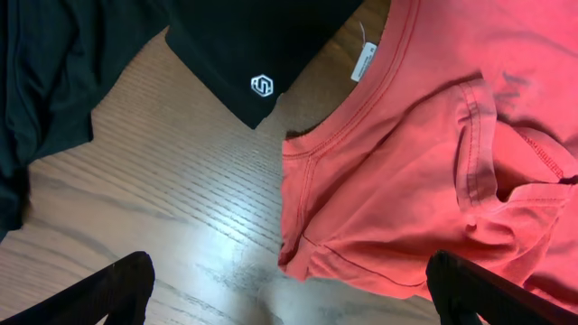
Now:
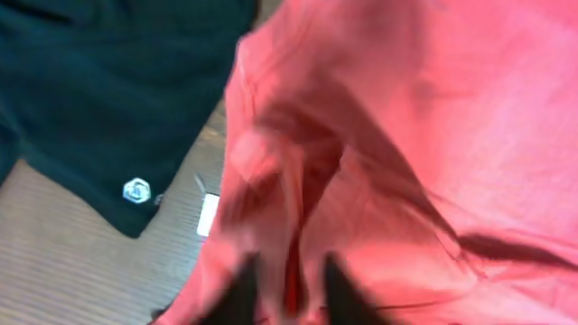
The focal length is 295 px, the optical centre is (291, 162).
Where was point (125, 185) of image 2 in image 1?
[253, 79]
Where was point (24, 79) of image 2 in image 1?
out of view
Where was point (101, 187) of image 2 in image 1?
[230, 77]
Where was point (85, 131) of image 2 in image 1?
[225, 21]
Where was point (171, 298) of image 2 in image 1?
[269, 190]
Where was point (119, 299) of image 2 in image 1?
[222, 185]
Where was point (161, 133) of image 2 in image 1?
[292, 36]
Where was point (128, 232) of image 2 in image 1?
[247, 122]
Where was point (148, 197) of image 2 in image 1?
[271, 93]
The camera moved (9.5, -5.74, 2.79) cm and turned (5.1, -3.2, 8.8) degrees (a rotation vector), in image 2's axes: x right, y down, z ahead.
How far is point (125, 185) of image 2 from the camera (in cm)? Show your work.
Match in image 1: (253, 79)
Lens distortion: small
With the camera's turn undone = (253, 79) rotated by (-5.1, 3.2, -8.8) degrees = (260, 112)
Parallax in x = 260 - 125 = 135 px
Pixels from centre = 260 - 291 = -31 px
Depth = (focal length * move right - pixels from centre * move ahead) / parallax = (295 * 9.5 - (-31) * 2.79) / 135 = (2802.5 - (-86.49)) / 135 = 2888.99 / 135 = 21.4 cm
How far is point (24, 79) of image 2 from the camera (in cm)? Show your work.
Match in image 1: out of view, so can't triangulate
Depth by eye: about 20.0 cm
